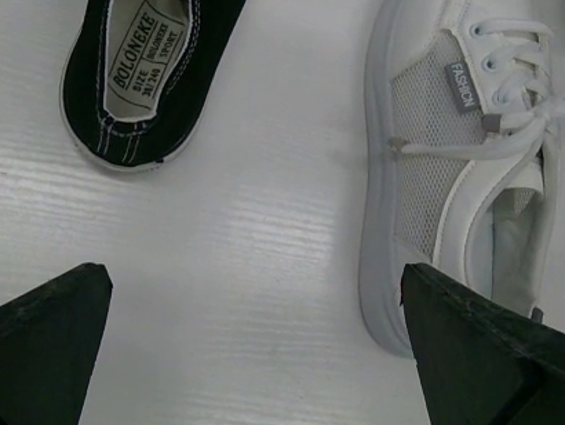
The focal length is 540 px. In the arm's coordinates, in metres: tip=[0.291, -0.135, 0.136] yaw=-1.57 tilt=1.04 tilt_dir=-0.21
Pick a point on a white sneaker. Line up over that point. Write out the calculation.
White sneaker: pixel (462, 104)
Spot straight below the gripper: (179, 274)
Error right in the image: about 0.124 m
Error up in the image: about 0.080 m
Image right, in the arm's axes = (cos(yaw), sin(yaw)) = (cos(-1.57), sin(-1.57)) = (0.001, -1.000)
Image up, in the arm's axes = (-sin(yaw), cos(yaw)) = (1.000, 0.001)
Move = error right * image right + error up * image up = 0.124 * (0.001, -1.000) + 0.080 * (1.000, 0.001) = (0.080, -0.124) m
Target = tip + move = (0.291, -0.135) + (0.080, -0.124) = (0.371, -0.259) m
Distance to move = sqrt(0.080^2 + (-0.124)^2) = 0.148 m
Lined up before moving (within 0.02 m)? 0.148 >= 0.02, so no
